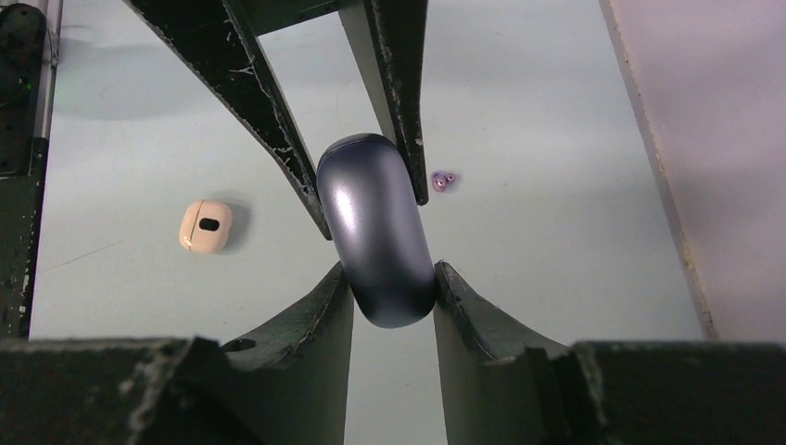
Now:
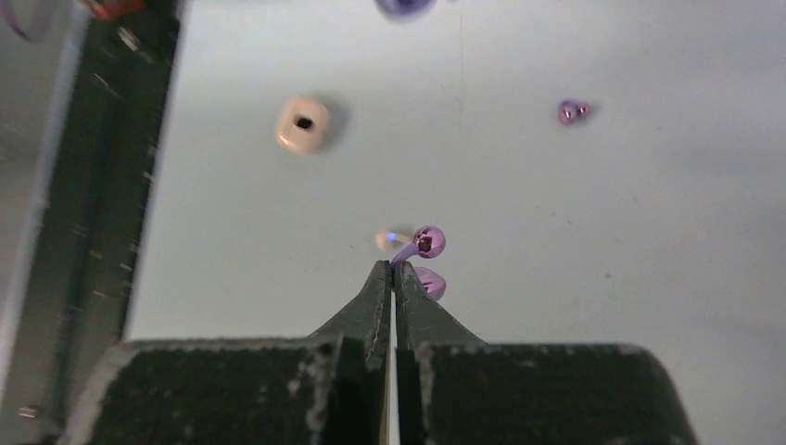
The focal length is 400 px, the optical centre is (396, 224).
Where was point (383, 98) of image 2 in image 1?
[282, 190]
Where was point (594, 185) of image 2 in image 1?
[471, 236]
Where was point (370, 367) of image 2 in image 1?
on the gripper
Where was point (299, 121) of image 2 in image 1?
[204, 224]
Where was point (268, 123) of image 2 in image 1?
[170, 228]
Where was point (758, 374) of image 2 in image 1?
hidden
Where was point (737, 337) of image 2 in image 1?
[592, 331]
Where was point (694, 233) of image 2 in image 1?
[547, 259]
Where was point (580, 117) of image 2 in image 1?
[449, 184]
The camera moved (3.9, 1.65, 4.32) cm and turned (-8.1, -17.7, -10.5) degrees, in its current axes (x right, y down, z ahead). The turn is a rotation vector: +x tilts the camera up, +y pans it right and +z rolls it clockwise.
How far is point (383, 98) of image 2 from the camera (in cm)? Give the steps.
In image 1: (282, 190)
Lens distortion: small
Without the rotation = (282, 190) rotated by (8.1, 17.7, 10.5) degrees = (420, 125)
Parallax in x = 420 − 383 = 37 px
Pixels from centre = 420 − 396 = 24 px
Depth = (focal length × move right − pixels from centre × move ahead) / parallax = (400 × 3.9 − 24 × 4.32) / 37 = (1560 − 103.68) / 37 = 1456.32 / 37 = 39.4 cm
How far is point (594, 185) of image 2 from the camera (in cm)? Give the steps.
In image 1: (471, 236)
Lens distortion: small
Without the rotation = (471, 236) rotated by (8.1, 17.7, 10.5) degrees = (613, 205)
Parallax in y = 205 − 185 = 20 px
Pixels from centre = 205 − 224 = -19 px
Depth = (focal length × move down − pixels from centre × move ahead) / parallax = (400 × 1.65 − (-19) × 4.32) / 20 = (660 − (-82.08)) / 20 = 742.08 / 20 = 37.1 cm
